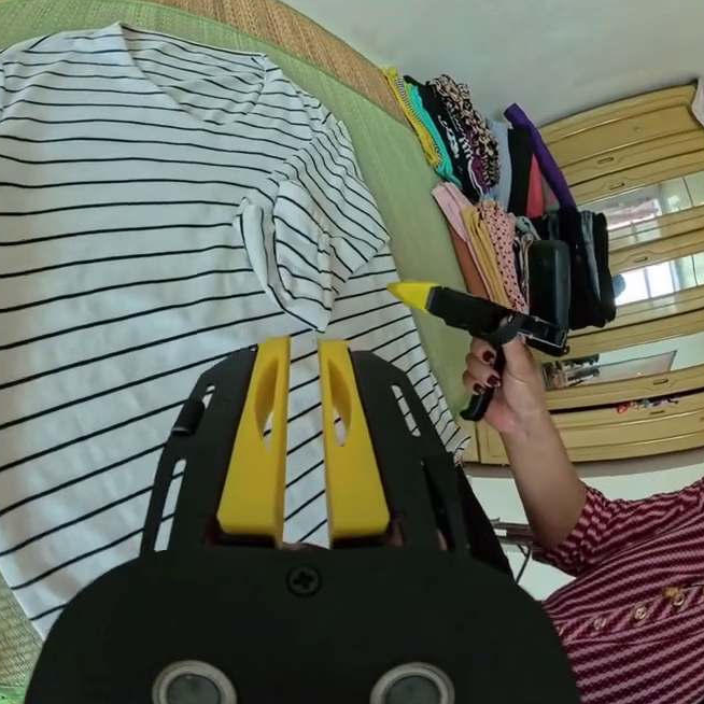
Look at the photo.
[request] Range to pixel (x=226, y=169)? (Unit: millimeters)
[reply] 246 millimeters
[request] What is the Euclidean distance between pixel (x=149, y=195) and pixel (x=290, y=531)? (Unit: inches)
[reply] 11 inches
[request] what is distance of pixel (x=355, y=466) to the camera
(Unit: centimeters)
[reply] 8 centimeters
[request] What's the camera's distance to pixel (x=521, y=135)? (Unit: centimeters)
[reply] 91 centimeters
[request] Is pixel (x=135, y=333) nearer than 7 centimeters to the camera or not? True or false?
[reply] False
